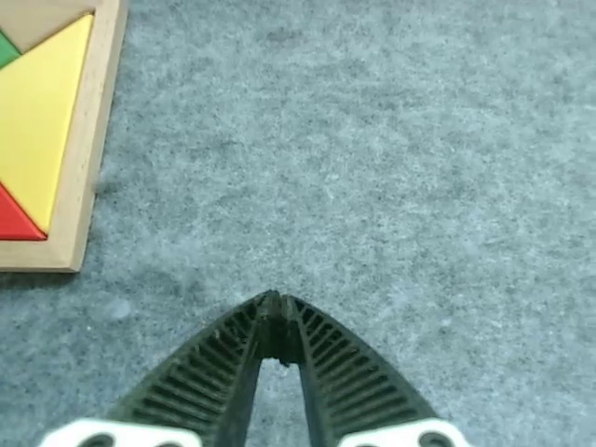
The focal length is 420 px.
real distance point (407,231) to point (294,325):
69 mm
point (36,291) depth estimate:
149 mm
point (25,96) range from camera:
161 mm
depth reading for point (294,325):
111 mm
